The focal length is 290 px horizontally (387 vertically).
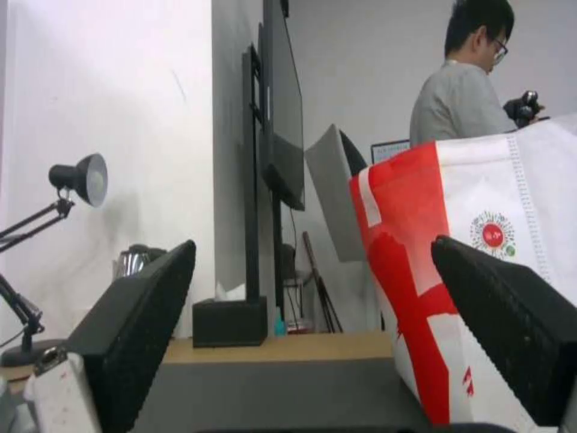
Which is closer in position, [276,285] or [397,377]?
[397,377]

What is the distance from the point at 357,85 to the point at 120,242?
2.951m

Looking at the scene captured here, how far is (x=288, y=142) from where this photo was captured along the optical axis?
1209 millimetres

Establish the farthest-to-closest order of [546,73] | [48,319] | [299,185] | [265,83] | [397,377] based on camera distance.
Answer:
[546,73], [299,185], [48,319], [265,83], [397,377]

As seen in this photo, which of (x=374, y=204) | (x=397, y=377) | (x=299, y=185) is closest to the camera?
(x=374, y=204)

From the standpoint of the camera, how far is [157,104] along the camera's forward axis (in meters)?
1.055

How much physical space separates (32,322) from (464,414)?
106.2 cm

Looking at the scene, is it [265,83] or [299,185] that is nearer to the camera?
[265,83]

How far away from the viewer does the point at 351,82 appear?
11.048ft

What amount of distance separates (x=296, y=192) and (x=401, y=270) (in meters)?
0.972

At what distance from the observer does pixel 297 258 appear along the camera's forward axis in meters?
3.291

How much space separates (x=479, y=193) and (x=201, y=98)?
919 millimetres

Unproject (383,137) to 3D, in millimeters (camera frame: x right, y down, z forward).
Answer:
(1026, -658, 3189)

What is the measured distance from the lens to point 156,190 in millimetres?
1028

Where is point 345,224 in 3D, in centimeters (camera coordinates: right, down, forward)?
(37.8, 3.3, 198.0)

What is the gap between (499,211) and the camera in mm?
334

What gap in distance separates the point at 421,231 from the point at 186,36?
1.017m

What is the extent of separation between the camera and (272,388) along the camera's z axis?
0.545 m

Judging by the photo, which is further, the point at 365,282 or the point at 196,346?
the point at 365,282

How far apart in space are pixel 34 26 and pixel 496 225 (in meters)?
1.628

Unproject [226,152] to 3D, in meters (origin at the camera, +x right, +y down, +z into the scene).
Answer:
(-0.242, -0.187, 1.119)

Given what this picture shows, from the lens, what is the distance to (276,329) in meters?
1.256

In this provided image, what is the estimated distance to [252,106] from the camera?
3.728 feet
